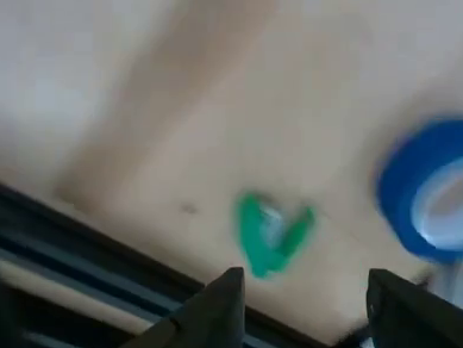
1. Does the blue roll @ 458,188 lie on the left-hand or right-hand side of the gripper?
Right.
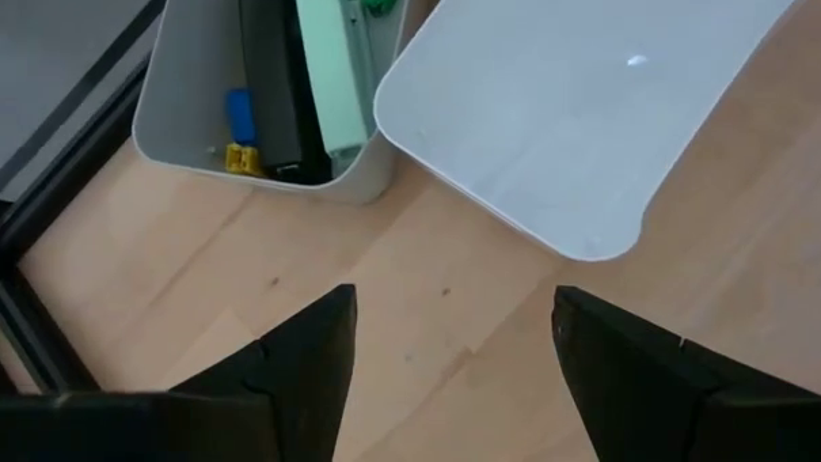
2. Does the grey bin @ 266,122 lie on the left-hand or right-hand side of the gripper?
Left.
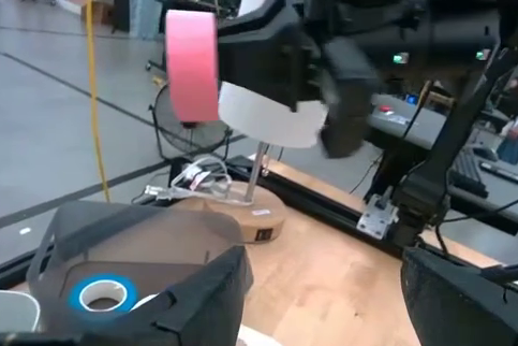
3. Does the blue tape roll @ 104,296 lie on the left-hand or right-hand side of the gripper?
Left.
